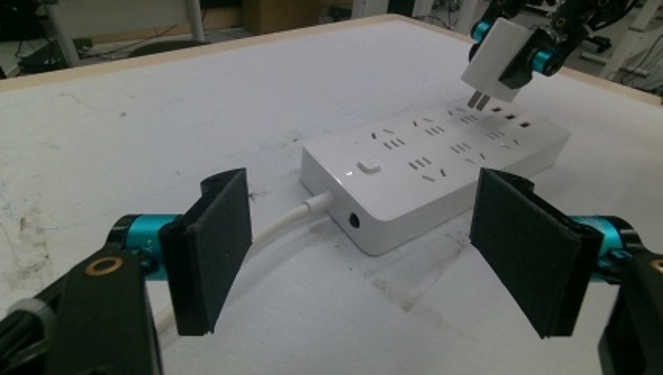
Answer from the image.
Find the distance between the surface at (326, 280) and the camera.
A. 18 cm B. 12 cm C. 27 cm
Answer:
A. 18 cm
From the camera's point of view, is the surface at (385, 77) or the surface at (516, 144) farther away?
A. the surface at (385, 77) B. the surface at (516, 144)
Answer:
A. the surface at (385, 77)
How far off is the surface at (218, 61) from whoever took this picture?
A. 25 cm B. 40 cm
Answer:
B. 40 cm
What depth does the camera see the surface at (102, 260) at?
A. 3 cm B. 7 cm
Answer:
B. 7 cm
